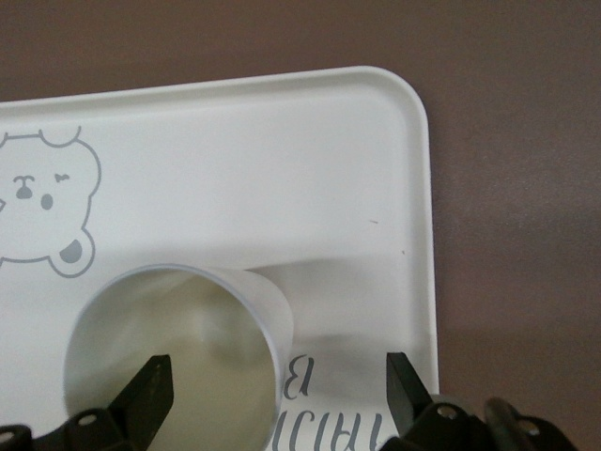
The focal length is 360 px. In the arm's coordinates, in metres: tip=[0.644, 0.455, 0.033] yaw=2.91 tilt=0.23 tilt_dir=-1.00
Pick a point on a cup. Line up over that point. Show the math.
Cup: at (222, 321)
Spot straight below the gripper: (279, 358)
Gap right in the image: about -0.037 m
Gap up in the image: about 0.010 m
Image right, in the arm's axes = (cos(yaw), sin(yaw)) = (cos(2.91), sin(2.91)) = (-0.973, 0.230)
Image up, in the arm's axes = (-sin(yaw), cos(yaw)) = (-0.230, -0.973)
Move = gap right * image right + gap up * image up = -0.037 * (-0.973, 0.230) + 0.010 * (-0.230, -0.973) = (0.034, -0.018) m
Target = tip + move = (0.644, 0.455) + (0.034, -0.018) = (0.678, 0.437) m
Distance to move = sqrt(0.034^2 + (-0.018)^2) = 0.038 m
Lined up before the move (within 0.02 m)? 0.038 >= 0.02, so no
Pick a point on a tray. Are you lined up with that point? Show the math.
Tray: at (291, 178)
Spot straight below the gripper: (279, 358)
Gap right in the image: about 0.002 m
Gap up in the image: about 0.087 m
Image right, in the arm's axes = (cos(yaw), sin(yaw)) = (cos(2.91), sin(2.91)) = (-0.973, 0.230)
Image up, in the arm's axes = (-sin(yaw), cos(yaw)) = (-0.230, -0.973)
Move = gap right * image right + gap up * image up = 0.002 * (-0.973, 0.230) + 0.087 * (-0.230, -0.973) = (-0.022, -0.084) m
Target = tip + move = (0.644, 0.455) + (-0.022, -0.084) = (0.622, 0.371) m
Distance to move = sqrt((-0.022)^2 + (-0.084)^2) = 0.087 m
Lined up (within 0.02 m)? 0.087 >= 0.02, so no
